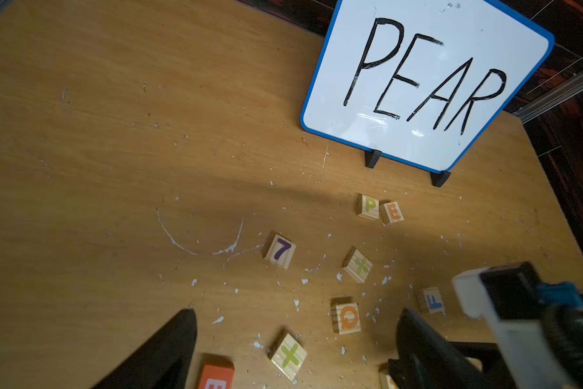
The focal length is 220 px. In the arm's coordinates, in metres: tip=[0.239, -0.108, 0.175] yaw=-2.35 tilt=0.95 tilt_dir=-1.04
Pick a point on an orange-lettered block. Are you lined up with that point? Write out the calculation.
Orange-lettered block: at (216, 376)
Going straight down, the gripper lands at: (234, 309)
Gap right in the image ≈ -0.014 m
Gap up in the image ≈ -0.052 m
Image right, in the arm's axes = (cos(yaw), sin(yaw)) = (cos(-2.35), sin(-2.35)) = (-0.703, -0.711)
Image up, in the arm's axes = (-sin(yaw), cos(yaw)) = (0.711, -0.703)
Move = gap right × image right + gap up × image up = -0.014 × (-0.703, -0.711) + (-0.052) × (0.711, -0.703) = (-0.027, 0.047) m
New position = tip + move = (0.239, -0.108) + (-0.027, 0.047) = (0.212, -0.061) m
Distance to move = √((-0.027)² + 0.047²) = 0.054 m
Lined up (within 0.02 m)? 0.054 ≥ 0.02, so no
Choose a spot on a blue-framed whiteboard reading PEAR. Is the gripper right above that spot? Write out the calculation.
Blue-framed whiteboard reading PEAR: at (423, 66)
Going straight down, the gripper lands at: (234, 309)
Gap right in the image ≈ 0.212 m
Gap up in the image ≈ 0.285 m
Image right, in the arm's axes = (cos(yaw), sin(yaw)) = (cos(-2.35), sin(-2.35)) = (-0.703, -0.711)
Image up, in the arm's axes = (-sin(yaw), cos(yaw)) = (0.711, -0.703)
Move = gap right × image right + gap up × image up = 0.212 × (-0.703, -0.711) + 0.285 × (0.711, -0.703) = (0.054, -0.351) m
New position = tip + move = (0.239, -0.108) + (0.054, -0.351) = (0.293, -0.459) m
Distance to move = √(0.054² + (-0.351)²) = 0.355 m
Lined up (within 0.02 m)? 0.355 ≥ 0.02, so no
